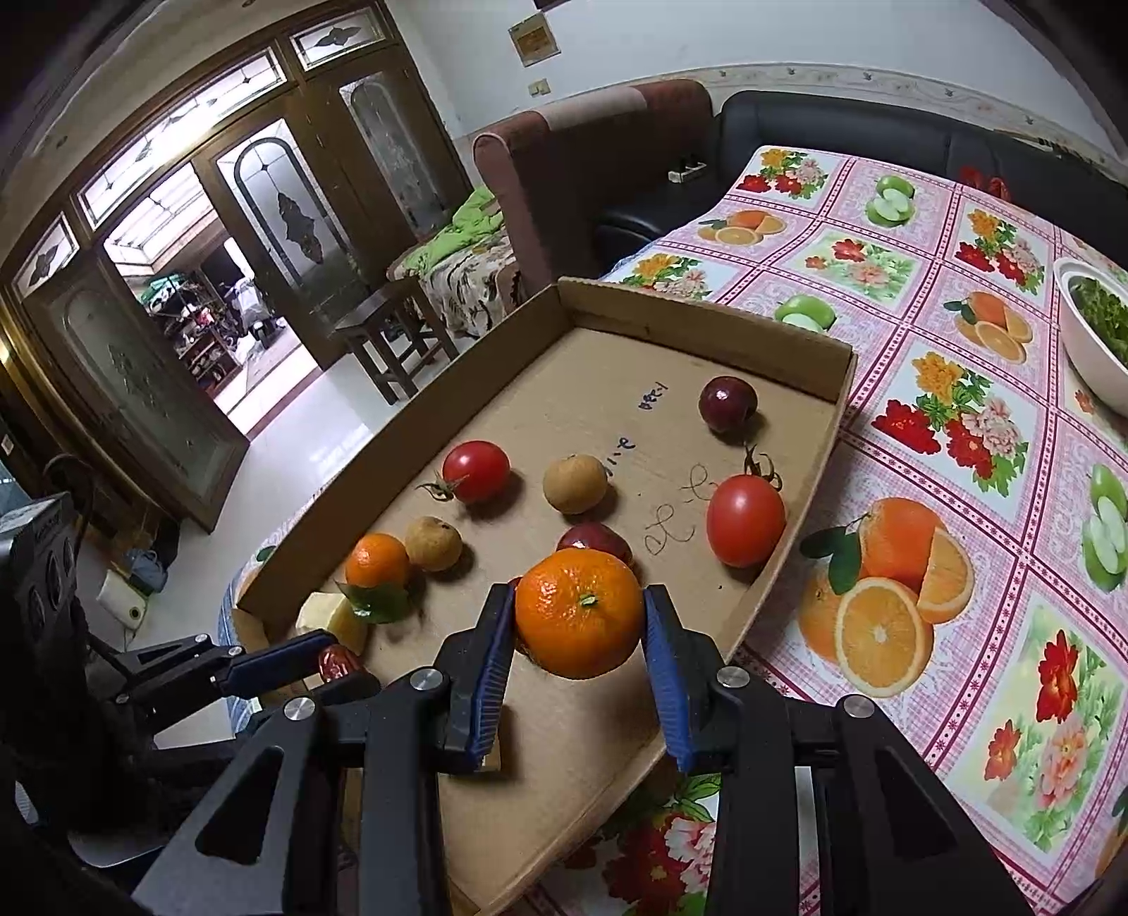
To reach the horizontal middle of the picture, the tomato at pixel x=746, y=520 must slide left.
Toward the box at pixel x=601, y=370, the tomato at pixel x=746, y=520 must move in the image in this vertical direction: up.
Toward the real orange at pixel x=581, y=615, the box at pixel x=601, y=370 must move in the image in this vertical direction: down.
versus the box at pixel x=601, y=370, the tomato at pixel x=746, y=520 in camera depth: closer
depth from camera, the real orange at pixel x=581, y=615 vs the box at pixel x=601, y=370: closer
